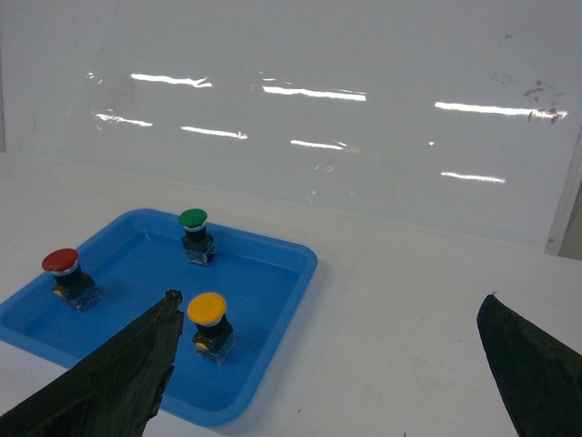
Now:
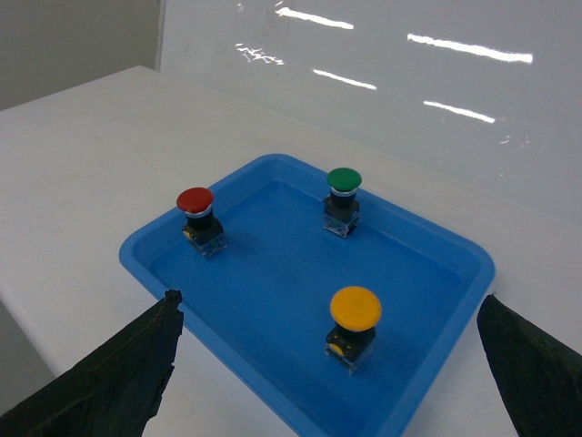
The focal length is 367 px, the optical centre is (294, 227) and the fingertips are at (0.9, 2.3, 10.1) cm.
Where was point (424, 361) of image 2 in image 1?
[269, 336]
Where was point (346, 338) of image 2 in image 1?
[207, 335]
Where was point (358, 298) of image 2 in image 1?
[208, 300]
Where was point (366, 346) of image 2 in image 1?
[227, 338]
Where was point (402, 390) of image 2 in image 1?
[256, 361]
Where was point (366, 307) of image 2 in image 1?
[214, 304]
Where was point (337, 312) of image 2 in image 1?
[192, 314]
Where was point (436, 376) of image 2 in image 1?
[278, 344]
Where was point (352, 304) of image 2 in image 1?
[203, 305]
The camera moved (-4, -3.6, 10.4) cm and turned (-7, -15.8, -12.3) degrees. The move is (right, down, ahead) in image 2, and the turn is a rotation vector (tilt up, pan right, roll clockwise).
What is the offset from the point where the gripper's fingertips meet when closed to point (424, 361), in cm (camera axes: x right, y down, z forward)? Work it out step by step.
Match in image 1: (269, 336)
Lens distortion: small
Corrected for the turn = (269, 336) rotated by (7, 15.8, 12.3) degrees = (352, 293)
Disparity in x = 352 - 424 = -72 px
Pixels from centre = 352 - 294 = 58 px
Depth = (focal length × move right - pixels from centre × move ahead) / disparity = (367 × (-4) - 58 × 10.4) / (-72) = (-1468 - 603.2) / (-72) = -2071.2 / (-72) = 28.8 cm
Right of the camera = (x - centre x) × depth / focal length = (424 - 294) × 28.8 / 367 = 10.2 cm
Down from the camera = (y - centre y) × depth / focal length = (361 - 227) × 28.8 / 367 = 10.5 cm
From the fingertips = (right, down, depth) - fingertips = (10.2, 10.5, 28.8) - (0.9, 2.3, 10.1) = (9.3, 8.2, 18.7) cm
Between the fingers? no
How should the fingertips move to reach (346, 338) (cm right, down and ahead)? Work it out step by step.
Match in image 1: (207, 335)
Lens distortion: small
Corrected for the turn = (207, 335) rotated by (7, 15.8, 12.3) degrees = (295, 276)
Disparity in y = 276 - 338 = -62 px
Pixels from centre = 276 - 227 = 49 px
Depth = (focal length × move down - pixels from centre × move ahead) / disparity = (367 × (-3.6) - 49 × 10.4) / (-62) = (-1321.2 - 509.6) / (-62) = -1830.8 / (-62) = 29.5 cm
Right of the camera = (x - centre x) × depth / focal length = (346 - 294) × 29.5 / 367 = 4.2 cm
Down from the camera = (y - centre y) × depth / focal length = (338 - 227) × 29.5 / 367 = 8.9 cm
From the fingertips = (right, down, depth) - fingertips = (4.2, 8.9, 29.5) - (0.9, 2.3, 10.1) = (3.3, 6.6, 19.4) cm
Between the fingers? no
